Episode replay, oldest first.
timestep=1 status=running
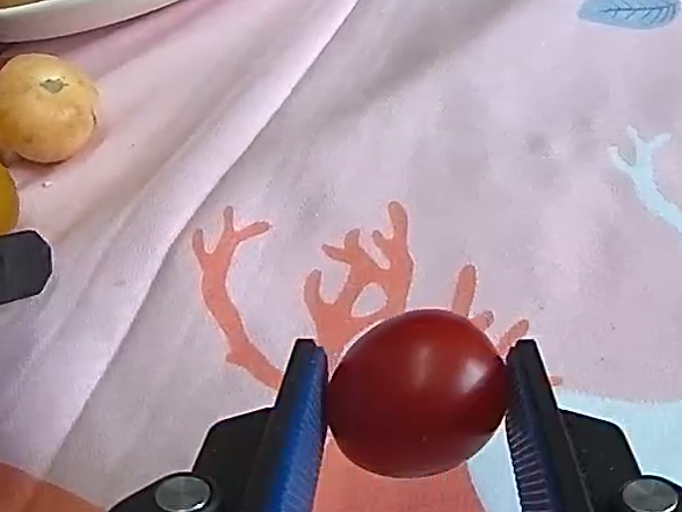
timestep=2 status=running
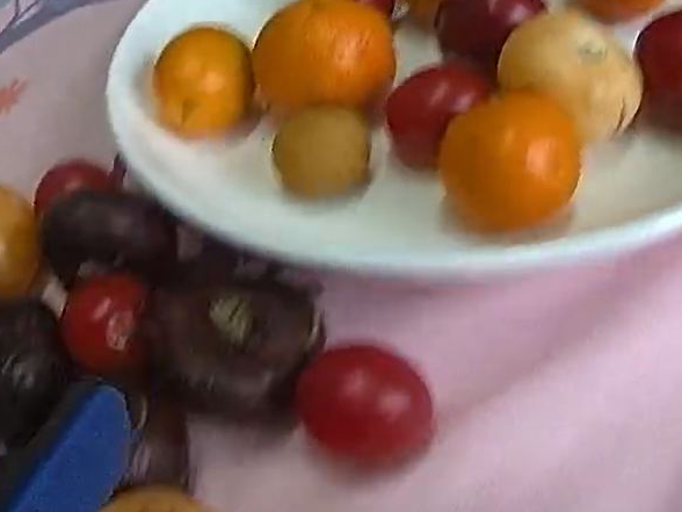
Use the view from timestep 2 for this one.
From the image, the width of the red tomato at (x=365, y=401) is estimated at 2.8 centimetres.
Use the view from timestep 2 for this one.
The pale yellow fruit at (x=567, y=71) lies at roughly 19.8 centimetres from the camera.
